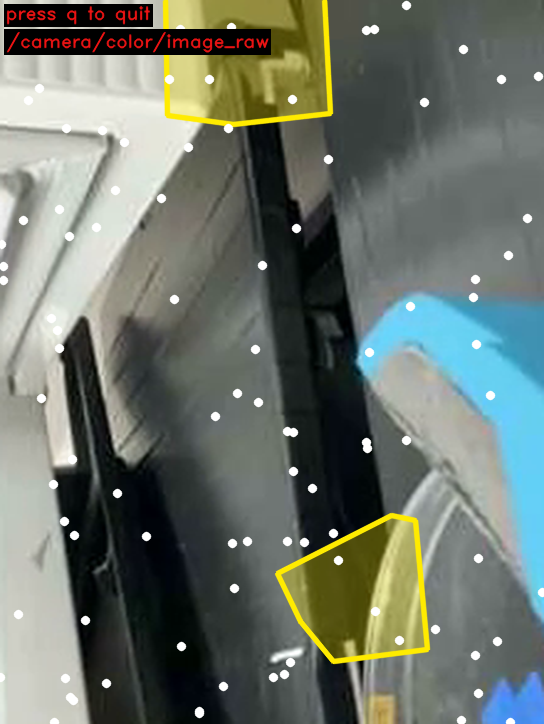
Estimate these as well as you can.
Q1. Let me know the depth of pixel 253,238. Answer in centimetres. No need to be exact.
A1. ~34 cm

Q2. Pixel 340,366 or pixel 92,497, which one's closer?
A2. pixel 340,366

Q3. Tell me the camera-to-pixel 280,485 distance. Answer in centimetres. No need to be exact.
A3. ~32 cm

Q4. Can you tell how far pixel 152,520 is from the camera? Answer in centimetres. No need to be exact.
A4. ~47 cm

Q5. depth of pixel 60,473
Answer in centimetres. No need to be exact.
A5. ~53 cm

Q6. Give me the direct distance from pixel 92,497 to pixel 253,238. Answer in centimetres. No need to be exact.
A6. ~21 cm

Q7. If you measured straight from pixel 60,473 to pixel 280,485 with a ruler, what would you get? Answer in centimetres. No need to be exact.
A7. ~24 cm

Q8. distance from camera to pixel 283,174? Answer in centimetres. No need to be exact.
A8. ~35 cm

